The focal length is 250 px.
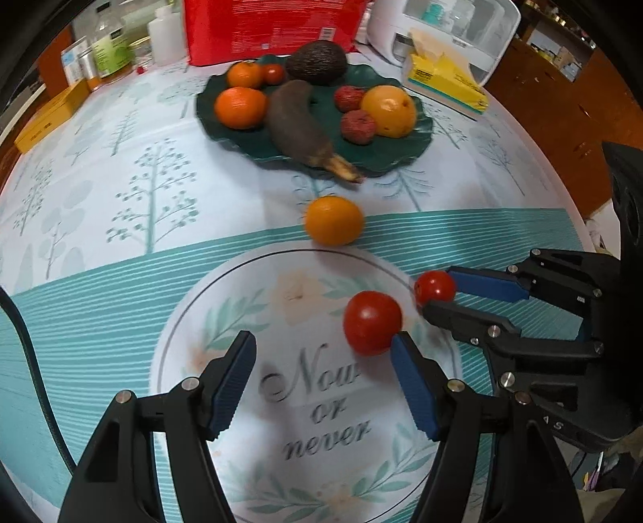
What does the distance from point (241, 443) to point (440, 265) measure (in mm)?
180

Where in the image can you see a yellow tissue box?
[446,76]

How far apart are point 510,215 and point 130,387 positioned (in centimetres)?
37.4

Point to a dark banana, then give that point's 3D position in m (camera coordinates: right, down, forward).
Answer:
[297,124], at (-0.014, -0.095, 0.139)

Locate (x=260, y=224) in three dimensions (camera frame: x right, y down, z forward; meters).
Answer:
(-0.040, -0.032, 0.161)

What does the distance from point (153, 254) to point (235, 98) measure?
0.14 metres

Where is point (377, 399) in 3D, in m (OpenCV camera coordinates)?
(0.034, 0.076, 0.131)

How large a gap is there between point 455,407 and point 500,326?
0.196 ft

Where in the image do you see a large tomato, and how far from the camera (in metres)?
(371, 317), 0.119 metres

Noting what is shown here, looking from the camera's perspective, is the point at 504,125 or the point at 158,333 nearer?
the point at 158,333

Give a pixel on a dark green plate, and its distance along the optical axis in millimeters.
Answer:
(418, 133), 203 millimeters

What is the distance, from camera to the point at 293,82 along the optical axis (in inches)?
6.89

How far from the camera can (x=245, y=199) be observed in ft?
0.55

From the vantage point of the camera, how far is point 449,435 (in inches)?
2.04

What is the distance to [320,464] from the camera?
11.2 cm

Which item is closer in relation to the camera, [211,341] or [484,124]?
[211,341]

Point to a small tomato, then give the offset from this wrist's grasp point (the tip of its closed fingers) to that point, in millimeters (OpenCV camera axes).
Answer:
(435, 287), offset (68, -26, 4)

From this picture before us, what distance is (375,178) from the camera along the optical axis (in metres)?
0.19

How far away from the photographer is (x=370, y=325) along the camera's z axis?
11.9 centimetres

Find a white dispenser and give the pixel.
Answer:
(452, 27)

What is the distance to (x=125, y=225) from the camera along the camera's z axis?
0.14 meters

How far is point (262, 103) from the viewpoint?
16.2 cm

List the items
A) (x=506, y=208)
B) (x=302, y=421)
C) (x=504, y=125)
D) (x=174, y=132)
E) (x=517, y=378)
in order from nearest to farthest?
(x=517, y=378) → (x=302, y=421) → (x=174, y=132) → (x=506, y=208) → (x=504, y=125)
